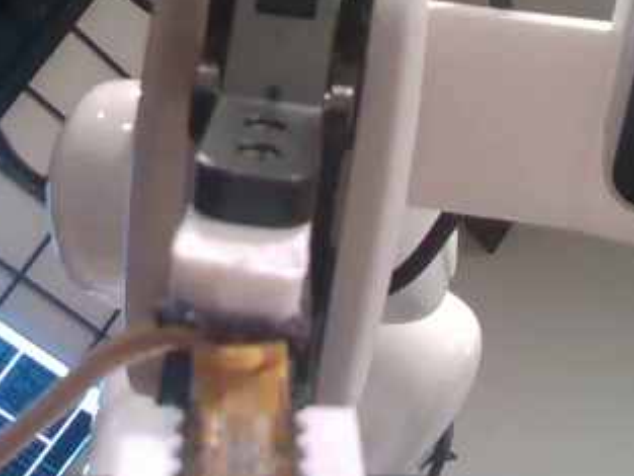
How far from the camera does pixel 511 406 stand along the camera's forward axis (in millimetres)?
3468

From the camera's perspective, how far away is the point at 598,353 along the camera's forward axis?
3448 mm

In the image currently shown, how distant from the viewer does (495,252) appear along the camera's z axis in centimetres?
381.2

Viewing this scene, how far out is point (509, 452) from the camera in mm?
3389

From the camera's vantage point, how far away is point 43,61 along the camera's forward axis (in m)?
3.13

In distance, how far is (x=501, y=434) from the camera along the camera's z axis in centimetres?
343.4

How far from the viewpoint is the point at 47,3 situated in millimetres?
3149

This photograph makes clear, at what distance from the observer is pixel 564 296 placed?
11.830ft

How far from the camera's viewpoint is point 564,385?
343.6 cm
